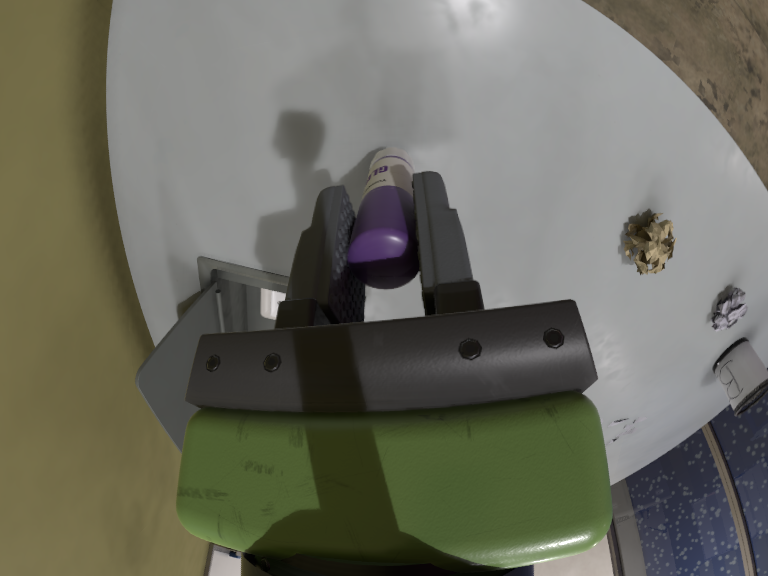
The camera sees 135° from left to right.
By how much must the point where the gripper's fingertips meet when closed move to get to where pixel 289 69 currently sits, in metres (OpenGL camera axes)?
(-0.059, 0.104, -0.034)

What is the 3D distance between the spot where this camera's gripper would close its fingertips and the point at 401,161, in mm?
43

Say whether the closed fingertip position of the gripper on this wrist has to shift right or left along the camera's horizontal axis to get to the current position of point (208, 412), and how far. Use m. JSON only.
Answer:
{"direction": "left", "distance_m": 0.043}

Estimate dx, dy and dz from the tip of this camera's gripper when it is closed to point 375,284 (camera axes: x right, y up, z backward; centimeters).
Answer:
(-0.4, -2.8, 1.7)

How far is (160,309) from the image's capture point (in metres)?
0.299

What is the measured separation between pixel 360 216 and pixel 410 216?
0.018 metres

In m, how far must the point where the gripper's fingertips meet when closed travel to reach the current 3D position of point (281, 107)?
0.119

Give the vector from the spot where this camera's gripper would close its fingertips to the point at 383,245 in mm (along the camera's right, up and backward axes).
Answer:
(-1, -16, 28)

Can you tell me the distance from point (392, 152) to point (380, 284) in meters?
0.087

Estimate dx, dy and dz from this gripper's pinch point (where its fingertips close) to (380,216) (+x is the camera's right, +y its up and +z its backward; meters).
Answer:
(-0.002, -0.006, 0.023)

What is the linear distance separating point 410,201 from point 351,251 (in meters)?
0.035

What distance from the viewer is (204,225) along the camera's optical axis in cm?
23.4

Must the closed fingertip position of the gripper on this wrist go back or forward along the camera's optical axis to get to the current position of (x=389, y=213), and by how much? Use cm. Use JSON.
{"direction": "back", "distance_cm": 2.1}

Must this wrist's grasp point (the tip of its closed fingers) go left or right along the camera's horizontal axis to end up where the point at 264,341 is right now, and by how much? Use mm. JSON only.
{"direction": "left", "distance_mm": 30}

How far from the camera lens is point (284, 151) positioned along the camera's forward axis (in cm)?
19.7

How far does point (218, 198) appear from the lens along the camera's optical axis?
21.9cm

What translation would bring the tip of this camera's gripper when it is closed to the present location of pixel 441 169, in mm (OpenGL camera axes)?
(37, 49, -75)

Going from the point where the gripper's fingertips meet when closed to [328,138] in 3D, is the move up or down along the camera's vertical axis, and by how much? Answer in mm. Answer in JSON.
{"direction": "up", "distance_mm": 67}

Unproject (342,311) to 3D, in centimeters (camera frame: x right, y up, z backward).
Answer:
(-1.2, -0.7, -9.5)

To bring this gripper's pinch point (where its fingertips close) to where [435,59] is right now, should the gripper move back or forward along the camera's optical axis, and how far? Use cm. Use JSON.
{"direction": "forward", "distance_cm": 2.9}
